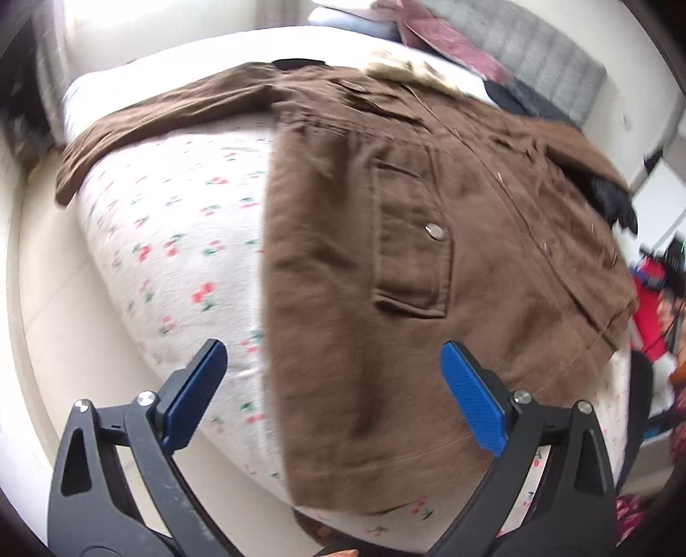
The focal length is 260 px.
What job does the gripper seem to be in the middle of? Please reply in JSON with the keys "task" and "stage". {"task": "handling or folding a garment", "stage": "garment laid out, gripper open and not holding it"}
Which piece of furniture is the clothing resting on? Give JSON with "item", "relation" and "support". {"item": "clothing", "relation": "on", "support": "bed"}
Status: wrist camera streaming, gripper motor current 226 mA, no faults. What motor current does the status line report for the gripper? 226 mA
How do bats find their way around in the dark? Many bats use echolocation, making high-pitched calls and listening for the echoes.
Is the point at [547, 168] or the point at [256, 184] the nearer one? point at [256, 184]
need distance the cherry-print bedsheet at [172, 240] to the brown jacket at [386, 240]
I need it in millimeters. 150
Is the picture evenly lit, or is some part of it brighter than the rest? It is unevenly lit, with a very bright, washed-out patch at the upper left.
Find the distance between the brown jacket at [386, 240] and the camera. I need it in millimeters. 181
